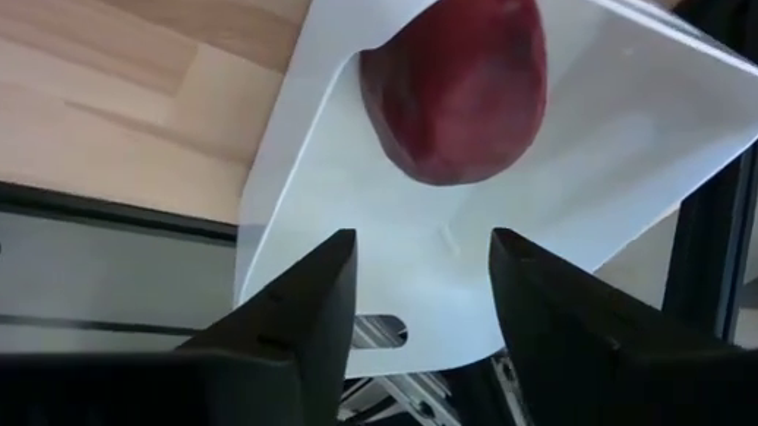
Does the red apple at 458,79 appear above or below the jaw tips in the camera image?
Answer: In the camera image, the red apple at 458,79 is above the jaw tips.
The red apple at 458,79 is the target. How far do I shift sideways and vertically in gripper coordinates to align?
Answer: Move 1.0 cm right and 3.2 cm up.
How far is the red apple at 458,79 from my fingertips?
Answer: My estimate: 5.9 cm.
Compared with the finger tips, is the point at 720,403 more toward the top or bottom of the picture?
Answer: The point at 720,403 is closer to the bottom edge than the finger tips.
